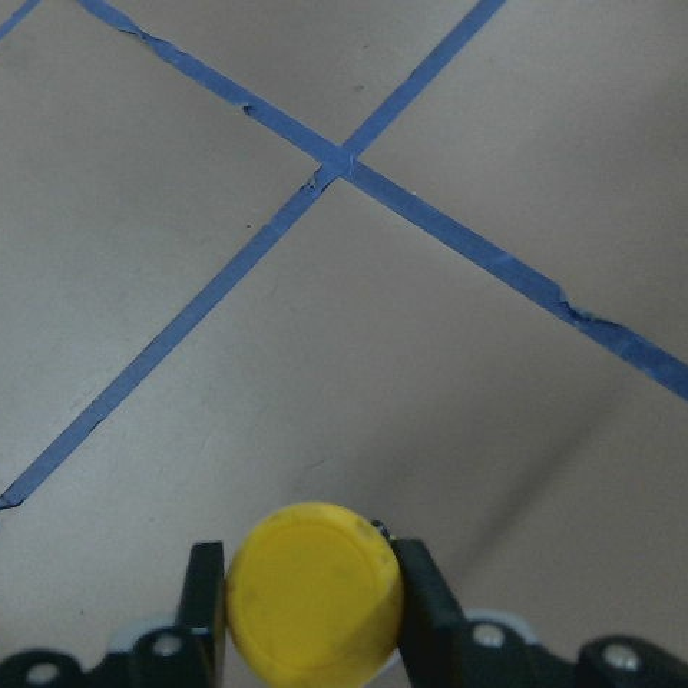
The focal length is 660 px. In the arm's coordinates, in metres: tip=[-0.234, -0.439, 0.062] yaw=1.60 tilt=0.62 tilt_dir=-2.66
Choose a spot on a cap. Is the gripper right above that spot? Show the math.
Cap: pixel (317, 589)
Spot straight below the gripper: (308, 588)
Offset right in the picture: about 0.007 m
Offset up in the picture: about -0.002 m
Picture right, in the arm's axes = (cos(yaw), sin(yaw)) = (cos(1.60), sin(1.60)) = (-0.029, 1.000)
Picture up, in the arm's axes = (-sin(yaw), cos(yaw)) = (-1.000, -0.029)
Move = offset right * picture right + offset up * picture up = 0.007 * (-0.029, 1.000) + (-0.002) * (-1.000, -0.029) = (0.002, 0.007) m
Goal = tip + move = (-0.234, -0.439) + (0.002, 0.007) = (-0.232, -0.432) m
Length of the move = sqrt(0.002^2 + 0.007^2) = 0.007 m
Lined up (within 0.02 m)? 0.007 < 0.02, so yes
